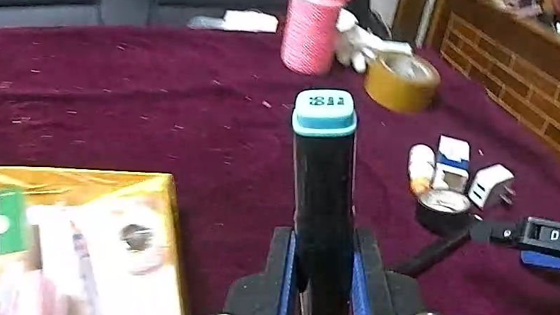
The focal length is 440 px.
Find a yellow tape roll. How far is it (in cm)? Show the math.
Pixel: (402, 79)
Opposite edges: (368, 68), (434, 96)
Size in the image = √((434 - 368)² + (96 - 68)²) = 72 px
Actual size ≈ 10.8 cm
Depth = focal length · actual size / size in the image = 440 · 10.8 / 72 = 66.0 cm
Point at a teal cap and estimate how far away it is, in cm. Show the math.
Pixel: (325, 114)
Opposite edges: (293, 113), (355, 113)
Size in the image = 355 - 293 = 62 px
Actual size ≈ 1.4 cm
Depth = focal length · actual size / size in the image = 440 · 1.4 / 62 = 9.9 cm
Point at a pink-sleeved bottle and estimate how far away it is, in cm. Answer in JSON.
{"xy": [316, 19], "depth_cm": 63.5}
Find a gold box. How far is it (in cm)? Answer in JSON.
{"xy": [44, 178], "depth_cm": 30.3}
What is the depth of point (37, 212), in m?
0.299
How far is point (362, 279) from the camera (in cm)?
9.7
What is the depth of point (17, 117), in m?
0.415
